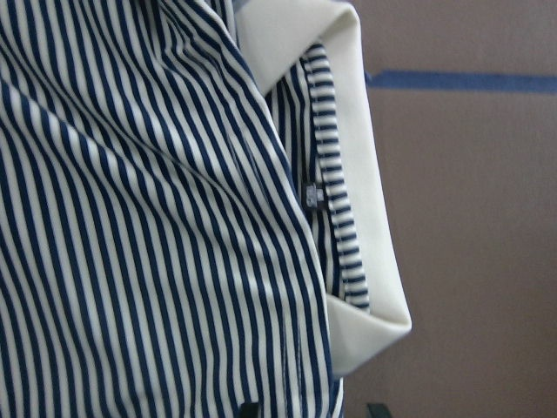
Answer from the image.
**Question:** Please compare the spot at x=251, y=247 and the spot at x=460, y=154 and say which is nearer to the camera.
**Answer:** spot at x=251, y=247

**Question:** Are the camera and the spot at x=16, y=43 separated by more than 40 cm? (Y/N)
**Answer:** N

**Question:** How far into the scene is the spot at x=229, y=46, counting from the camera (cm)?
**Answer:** 17.5

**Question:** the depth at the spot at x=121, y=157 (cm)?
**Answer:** 17.2

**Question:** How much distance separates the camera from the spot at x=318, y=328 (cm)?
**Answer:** 18.0

